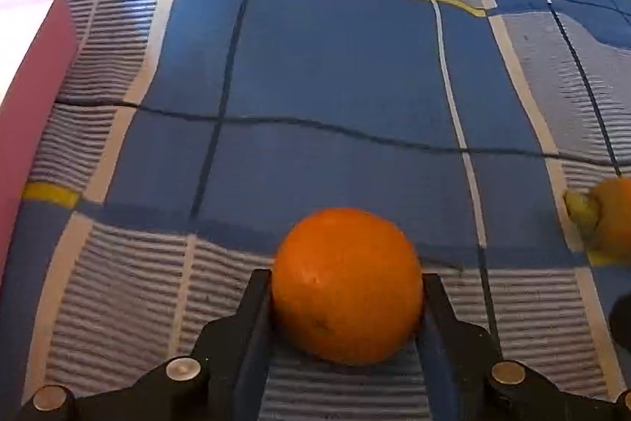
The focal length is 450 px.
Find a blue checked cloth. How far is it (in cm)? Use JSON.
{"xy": [283, 83], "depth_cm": 17.5}
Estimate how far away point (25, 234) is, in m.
0.118
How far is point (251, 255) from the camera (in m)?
0.130
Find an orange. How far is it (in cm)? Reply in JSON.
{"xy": [348, 296], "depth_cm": 9.5}
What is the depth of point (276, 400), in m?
0.104
